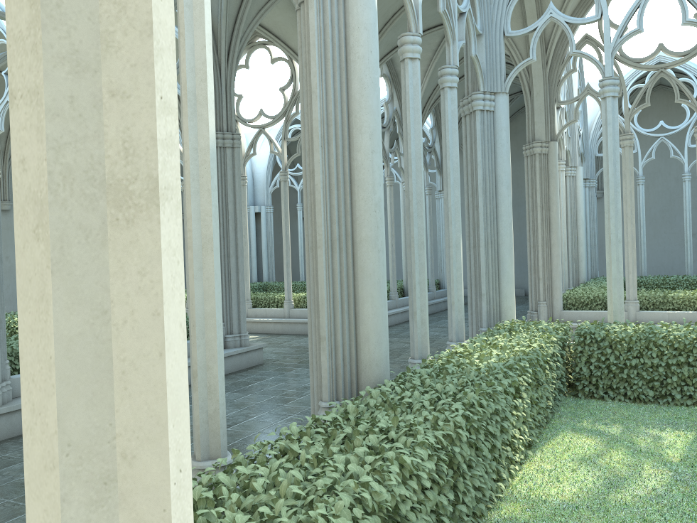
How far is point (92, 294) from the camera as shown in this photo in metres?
0.65

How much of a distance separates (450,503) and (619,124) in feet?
35.6

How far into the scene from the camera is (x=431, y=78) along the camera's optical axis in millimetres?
18253

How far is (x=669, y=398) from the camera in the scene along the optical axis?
705 cm

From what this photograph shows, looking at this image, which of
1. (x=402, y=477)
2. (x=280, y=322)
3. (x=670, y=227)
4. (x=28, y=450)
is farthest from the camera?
(x=670, y=227)

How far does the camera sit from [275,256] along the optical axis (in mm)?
31071

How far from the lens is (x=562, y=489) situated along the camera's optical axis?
185 inches

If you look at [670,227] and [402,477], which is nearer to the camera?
[402,477]

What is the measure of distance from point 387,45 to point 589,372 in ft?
34.1

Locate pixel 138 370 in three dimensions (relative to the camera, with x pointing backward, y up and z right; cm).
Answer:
(-66, -11, -22)

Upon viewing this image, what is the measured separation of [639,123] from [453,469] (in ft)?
76.3

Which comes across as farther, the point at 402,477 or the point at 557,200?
the point at 557,200

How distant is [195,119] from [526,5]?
35.3ft

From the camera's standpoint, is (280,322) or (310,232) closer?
(310,232)

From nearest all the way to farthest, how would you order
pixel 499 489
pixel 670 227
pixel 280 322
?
pixel 499 489, pixel 280 322, pixel 670 227

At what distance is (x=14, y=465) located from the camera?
5.92 meters

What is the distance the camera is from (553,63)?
12.9 meters

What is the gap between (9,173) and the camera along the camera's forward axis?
2088 cm

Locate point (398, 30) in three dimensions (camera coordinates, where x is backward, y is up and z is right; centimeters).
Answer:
(-1510, 553, 119)

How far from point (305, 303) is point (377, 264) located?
11521mm

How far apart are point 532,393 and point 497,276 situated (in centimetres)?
326

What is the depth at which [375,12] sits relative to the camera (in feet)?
15.5

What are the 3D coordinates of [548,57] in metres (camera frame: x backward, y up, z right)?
(-12.73, 4.10, 4.02)
